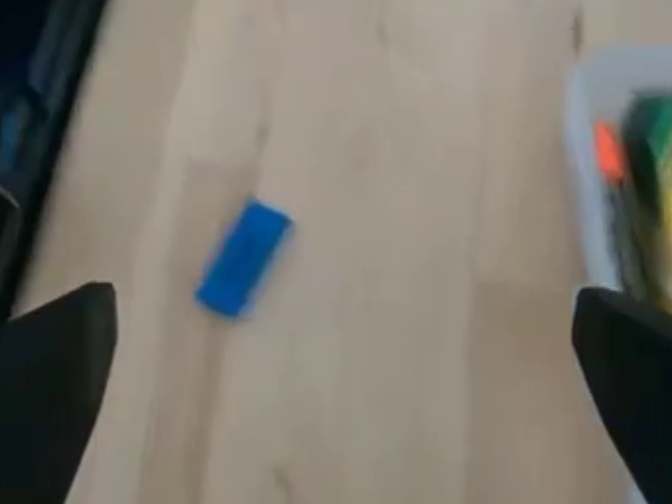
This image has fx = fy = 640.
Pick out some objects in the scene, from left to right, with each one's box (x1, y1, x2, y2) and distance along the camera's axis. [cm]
- blue rectangular block: [196, 200, 293, 318]; 25.8 cm
- orange-tipped marker: [593, 123, 625, 184]; 25.3 cm

